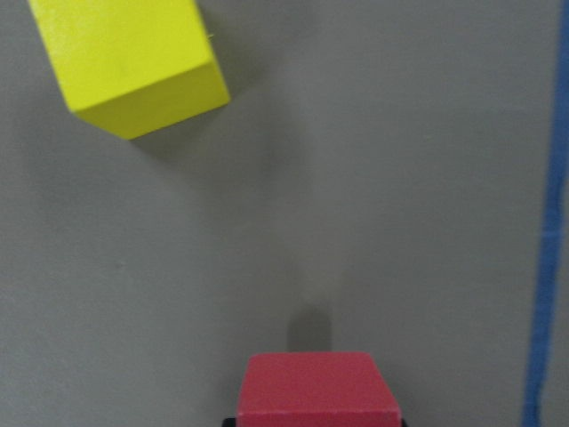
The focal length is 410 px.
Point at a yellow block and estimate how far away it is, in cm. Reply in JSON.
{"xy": [135, 64], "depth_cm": 13.3}
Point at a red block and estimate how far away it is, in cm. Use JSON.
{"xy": [289, 389], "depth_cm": 14.0}
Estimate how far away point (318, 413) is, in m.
0.126
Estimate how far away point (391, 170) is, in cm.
18.7
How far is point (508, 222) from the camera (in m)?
0.189
